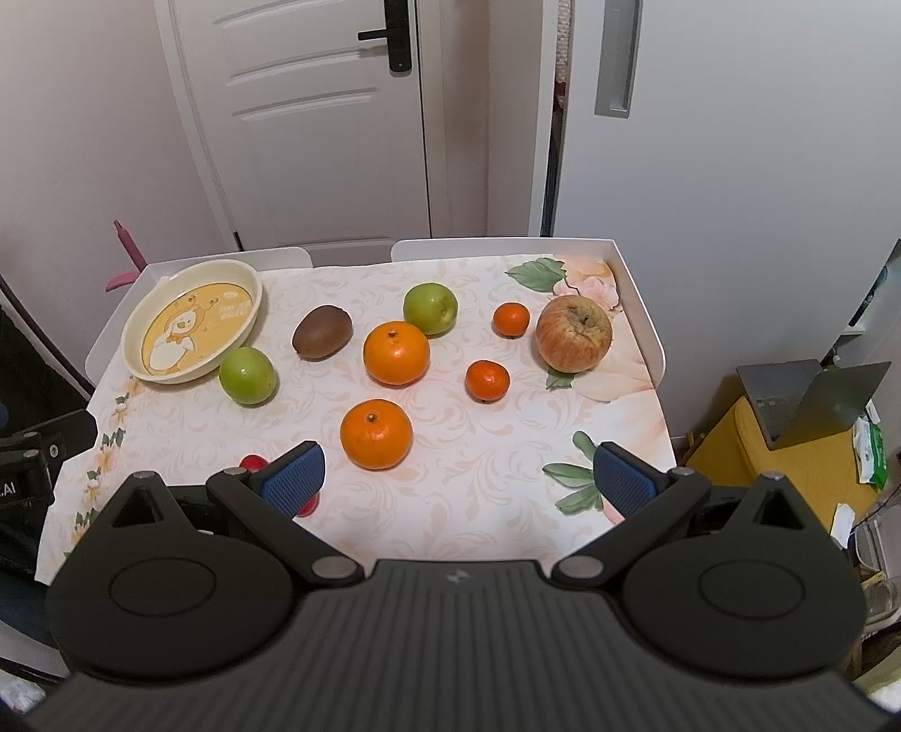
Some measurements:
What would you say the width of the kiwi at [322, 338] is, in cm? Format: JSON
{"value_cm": 6.5}
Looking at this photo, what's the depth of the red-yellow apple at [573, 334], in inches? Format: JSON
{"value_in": 13.8}
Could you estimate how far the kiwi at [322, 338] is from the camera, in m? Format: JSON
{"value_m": 0.397}
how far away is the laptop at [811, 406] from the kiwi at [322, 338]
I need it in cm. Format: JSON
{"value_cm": 79.0}
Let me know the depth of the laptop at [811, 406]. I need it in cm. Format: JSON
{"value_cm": 54.5}
